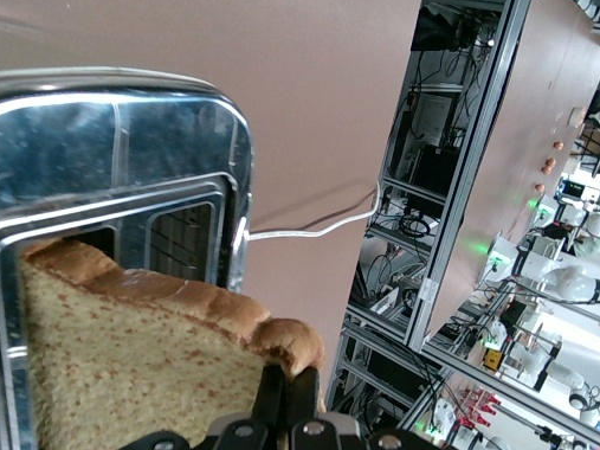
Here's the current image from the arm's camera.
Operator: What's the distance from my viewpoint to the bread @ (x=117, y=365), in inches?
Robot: Roughly 6.9 inches.
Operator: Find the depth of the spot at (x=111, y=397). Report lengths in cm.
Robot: Roughly 18.2 centimeters.
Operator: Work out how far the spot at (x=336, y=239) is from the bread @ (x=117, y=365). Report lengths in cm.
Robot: Roughly 57.7 centimeters.
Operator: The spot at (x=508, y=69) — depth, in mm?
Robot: Roughly 1172 millimeters.
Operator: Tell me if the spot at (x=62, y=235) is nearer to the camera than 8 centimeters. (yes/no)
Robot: No.
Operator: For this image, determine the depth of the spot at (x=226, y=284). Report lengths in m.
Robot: Roughly 0.252 meters.
